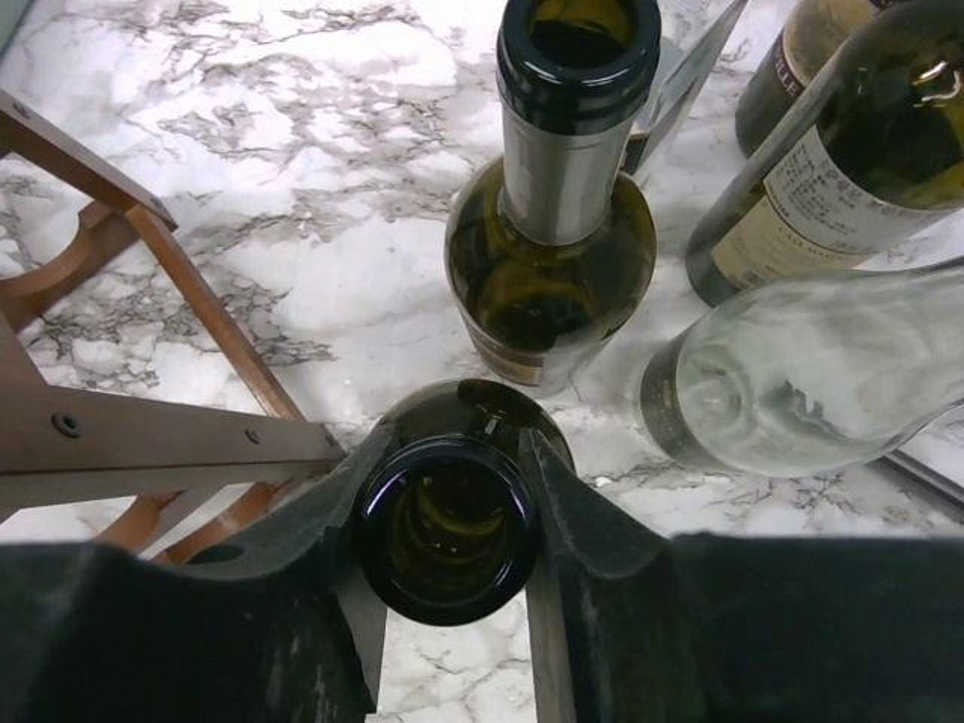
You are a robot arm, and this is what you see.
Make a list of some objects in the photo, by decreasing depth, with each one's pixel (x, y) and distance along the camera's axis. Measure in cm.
1. clear glass bottle: [814, 30]; 28.5 cm
2. clear glass bottle: [869, 157]; 19.9 cm
3. clear glass bottle: [793, 377]; 19.4 cm
4. clear glass bottle: [550, 249]; 16.6 cm
5. brown wooden rack: [57, 445]; 14.4 cm
6. clear glass bottle: [446, 533]; 11.9 cm

